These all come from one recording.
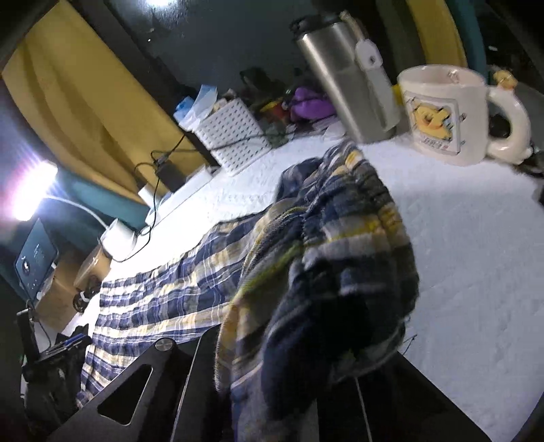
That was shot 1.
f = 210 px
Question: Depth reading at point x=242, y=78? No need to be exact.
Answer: I'd say 0.36 m.

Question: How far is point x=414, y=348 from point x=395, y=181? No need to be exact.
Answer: Just about 0.14 m.

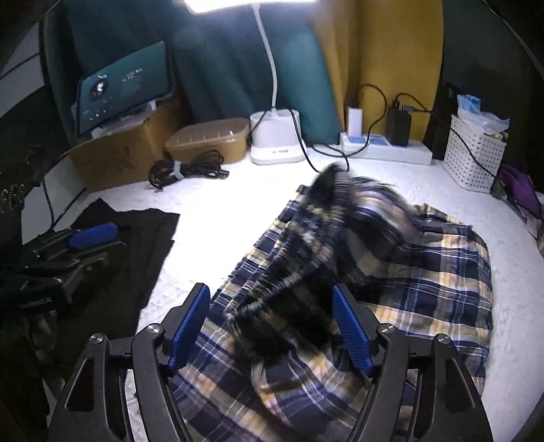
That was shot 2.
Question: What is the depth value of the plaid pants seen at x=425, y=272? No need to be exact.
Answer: About 0.13 m from the camera.

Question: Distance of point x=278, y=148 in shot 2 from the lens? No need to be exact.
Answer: Depth: 0.37 m.

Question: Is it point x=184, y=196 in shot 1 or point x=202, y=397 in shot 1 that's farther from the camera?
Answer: That would be point x=184, y=196 in shot 1.

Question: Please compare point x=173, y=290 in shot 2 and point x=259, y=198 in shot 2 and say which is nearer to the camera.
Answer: It's point x=173, y=290 in shot 2.

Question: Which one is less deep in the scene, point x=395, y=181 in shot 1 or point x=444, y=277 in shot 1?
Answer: Point x=444, y=277 in shot 1 is closer to the camera.

